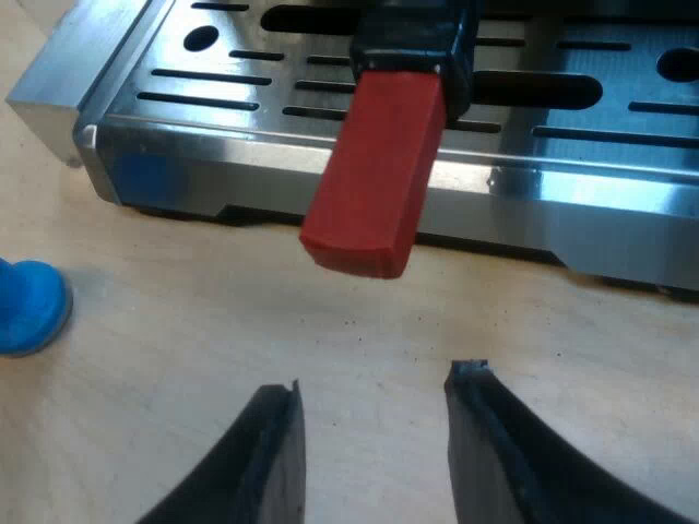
Prompt: From where the camera stands, is the point at [506, 241] or the point at [106, 358] closer?
Response: point at [506, 241]

Prompt: Depth to the point at [60, 83], please. (Unit: centimetres)
Response: 35.3

Prompt: Give the 3D distance separating the point at [506, 241] and the point at [565, 264]. (Unit: centimetres)
Response: 2.5

Prompt: For this image, determine the depth of the point at [565, 264]. (Unit: centimetres)
Response: 27.2

Prompt: How far is the point at [180, 425] from where the picture was taken? (Unit: centimetres)
Response: 29.4

Prompt: At what distance from the camera does the point at [570, 392] appear? (Unit: centimetres)
Response: 26.2

Prompt: Tell me the distance from the viewpoint to the point at [534, 392]. (Unit: centimetres)
Response: 26.6

Prompt: distance the point at [570, 392] and the point at [534, 392]
(Unit: centimetres)
Response: 1.4

